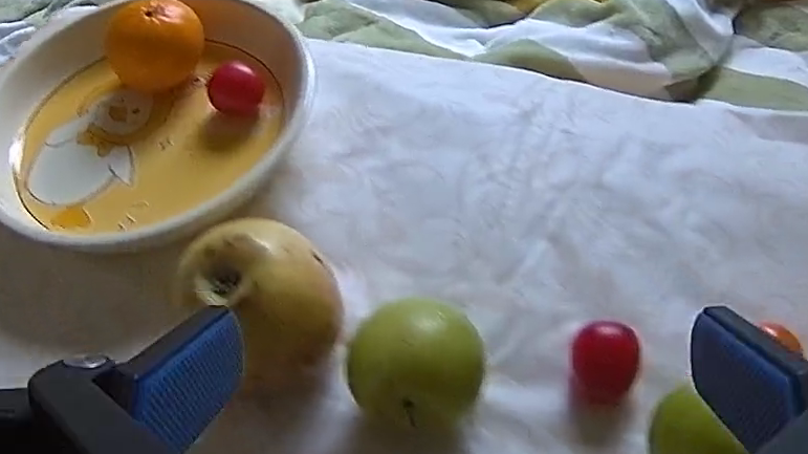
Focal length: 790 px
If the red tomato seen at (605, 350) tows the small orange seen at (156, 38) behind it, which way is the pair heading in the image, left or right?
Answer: right
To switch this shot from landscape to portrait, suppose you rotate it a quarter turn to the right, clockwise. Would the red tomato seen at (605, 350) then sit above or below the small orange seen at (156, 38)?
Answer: below
